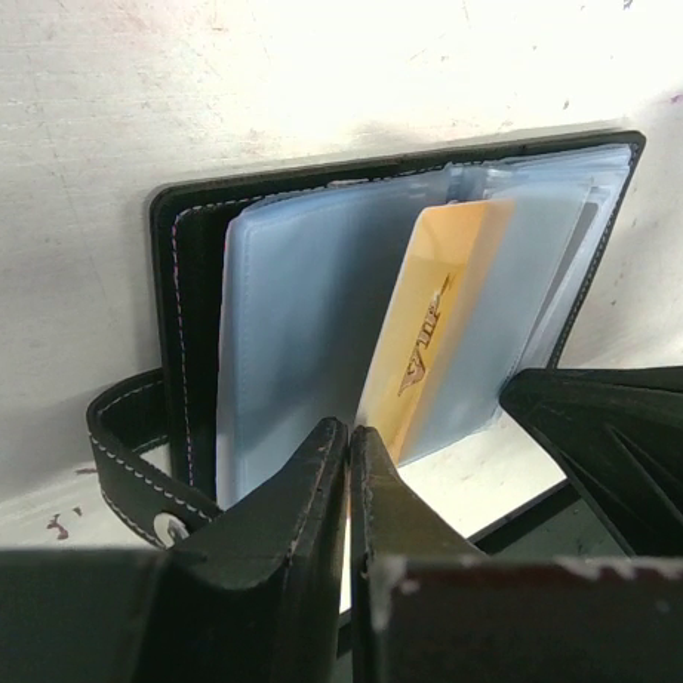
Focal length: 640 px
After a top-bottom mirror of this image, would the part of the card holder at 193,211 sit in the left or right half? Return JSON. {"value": "left"}
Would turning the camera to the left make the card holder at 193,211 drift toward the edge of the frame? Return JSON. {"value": "no"}
